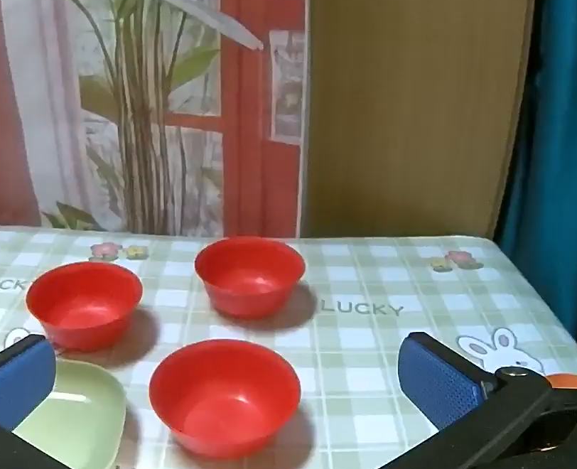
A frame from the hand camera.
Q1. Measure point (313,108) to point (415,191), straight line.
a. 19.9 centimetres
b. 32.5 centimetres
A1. a.

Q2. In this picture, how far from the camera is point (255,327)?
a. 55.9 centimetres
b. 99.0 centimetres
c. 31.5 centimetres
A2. a.

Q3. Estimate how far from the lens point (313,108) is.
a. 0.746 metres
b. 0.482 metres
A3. a.

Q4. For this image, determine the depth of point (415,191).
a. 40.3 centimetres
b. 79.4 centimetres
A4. b.

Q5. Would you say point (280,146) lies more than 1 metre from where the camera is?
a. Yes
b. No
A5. b.

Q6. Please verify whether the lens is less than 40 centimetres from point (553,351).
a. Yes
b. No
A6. b.

